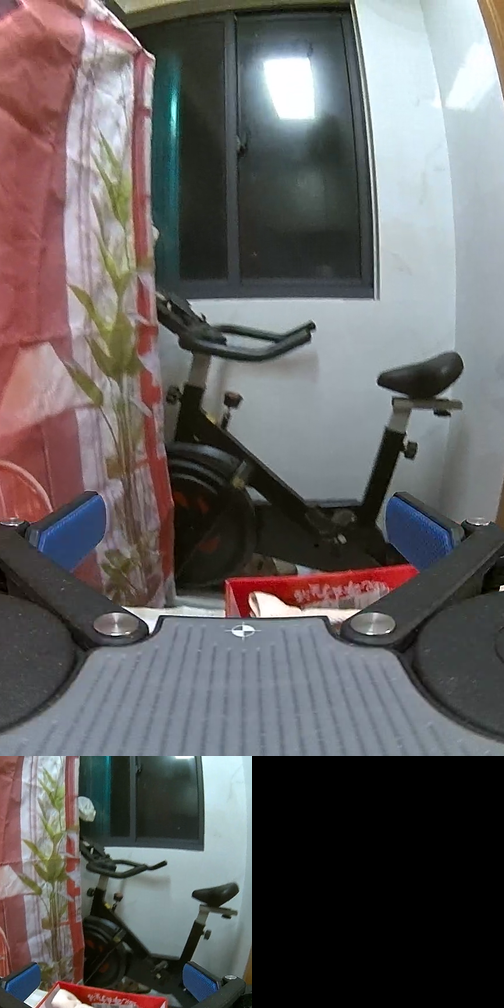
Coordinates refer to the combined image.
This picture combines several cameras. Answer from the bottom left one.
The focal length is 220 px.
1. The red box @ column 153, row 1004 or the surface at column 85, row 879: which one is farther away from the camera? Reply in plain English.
Between the surface at column 85, row 879 and the red box @ column 153, row 1004, the one that lies farther from the camera is the surface at column 85, row 879.
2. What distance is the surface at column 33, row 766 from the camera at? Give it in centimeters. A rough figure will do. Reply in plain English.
In camera coordinates, the surface at column 33, row 766 has a depth of 79 cm.
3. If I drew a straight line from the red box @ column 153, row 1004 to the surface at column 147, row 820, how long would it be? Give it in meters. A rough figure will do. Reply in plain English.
distance from the red box @ column 153, row 1004 to the surface at column 147, row 820 is roughly 1.30 m
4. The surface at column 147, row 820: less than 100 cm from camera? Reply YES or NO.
NO
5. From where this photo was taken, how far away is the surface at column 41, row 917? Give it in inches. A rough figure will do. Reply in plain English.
The surface at column 41, row 917 sits 36 in from the camera.
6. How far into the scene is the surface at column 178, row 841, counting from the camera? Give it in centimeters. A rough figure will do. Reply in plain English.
The camera sees the surface at column 178, row 841 at a depth of 147 cm.
